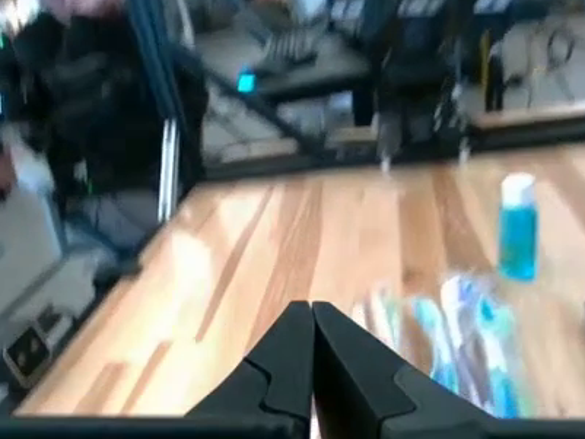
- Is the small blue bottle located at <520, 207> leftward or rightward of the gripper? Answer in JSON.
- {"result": "right"}
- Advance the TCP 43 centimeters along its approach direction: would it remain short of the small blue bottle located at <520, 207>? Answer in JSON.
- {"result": false}
